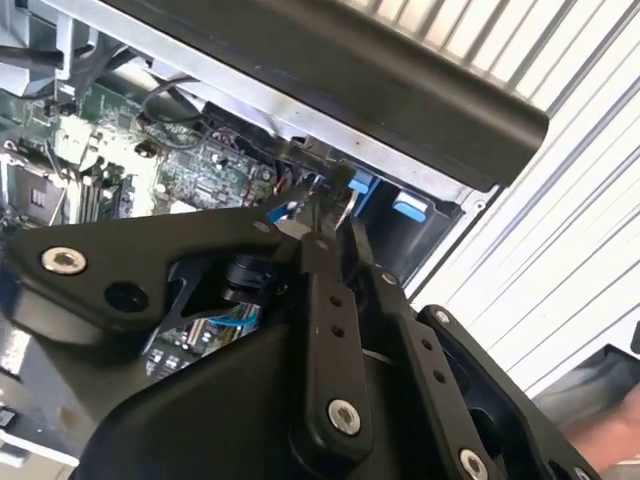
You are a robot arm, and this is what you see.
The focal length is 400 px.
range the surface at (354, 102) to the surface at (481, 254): 273 mm
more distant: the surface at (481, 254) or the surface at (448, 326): The surface at (481, 254)
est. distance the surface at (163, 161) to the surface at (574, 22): 336 mm
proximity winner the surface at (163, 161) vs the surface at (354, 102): The surface at (354, 102)
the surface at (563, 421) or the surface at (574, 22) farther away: The surface at (563, 421)
